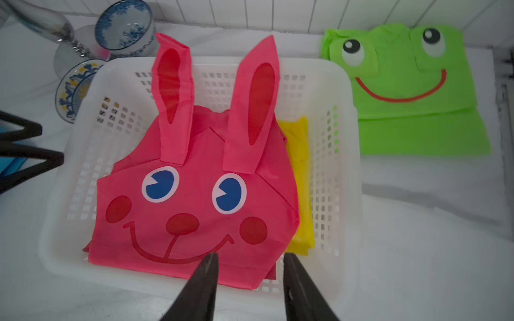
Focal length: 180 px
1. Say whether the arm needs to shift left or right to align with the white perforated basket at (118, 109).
Should be left.
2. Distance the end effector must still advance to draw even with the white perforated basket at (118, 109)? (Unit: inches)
It's 8.6 inches.
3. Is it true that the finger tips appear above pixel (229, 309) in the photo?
Yes.
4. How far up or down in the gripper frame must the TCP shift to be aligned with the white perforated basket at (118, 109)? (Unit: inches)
Moving 1.2 inches up aligns it.
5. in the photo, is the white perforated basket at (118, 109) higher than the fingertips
Yes.
